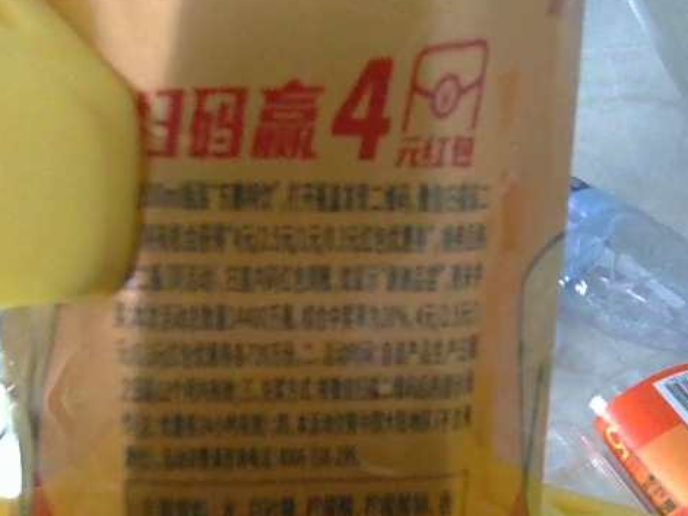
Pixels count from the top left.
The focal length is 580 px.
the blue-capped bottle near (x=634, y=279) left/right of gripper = right
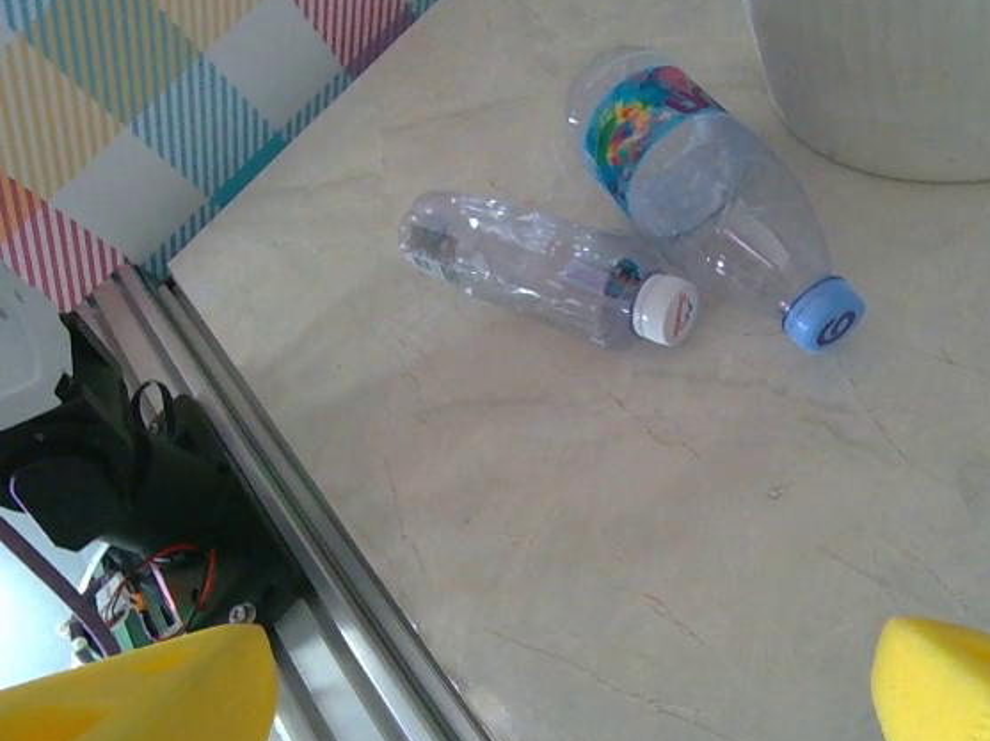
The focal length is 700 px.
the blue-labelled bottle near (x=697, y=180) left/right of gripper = right
